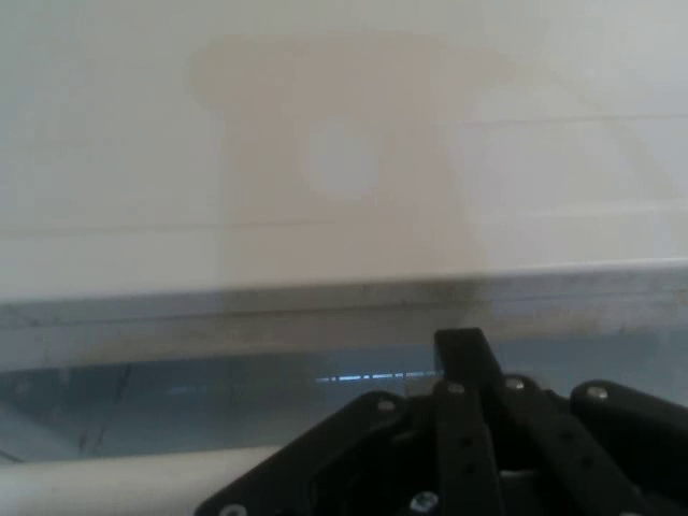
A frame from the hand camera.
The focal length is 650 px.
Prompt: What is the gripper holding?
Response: Nothing that can be seen.

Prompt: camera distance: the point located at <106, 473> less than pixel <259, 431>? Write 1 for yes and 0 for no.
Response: 1

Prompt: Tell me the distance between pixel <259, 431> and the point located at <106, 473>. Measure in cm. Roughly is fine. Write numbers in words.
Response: Twenty-nine centimetres

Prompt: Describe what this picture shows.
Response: A black gripper with visible screws is in front of a pale, glossy surface with a straight edge, with a bluish-grey area and a pale bar below it.

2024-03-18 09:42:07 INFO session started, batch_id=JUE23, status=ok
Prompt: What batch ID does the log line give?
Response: The batch ID is JUE23.

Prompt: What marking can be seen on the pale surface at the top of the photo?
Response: There is a faint tan patch with a lighter spot in the middle of it.

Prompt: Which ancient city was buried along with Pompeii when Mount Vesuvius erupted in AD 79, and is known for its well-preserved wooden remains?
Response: That city was Herculaneum.

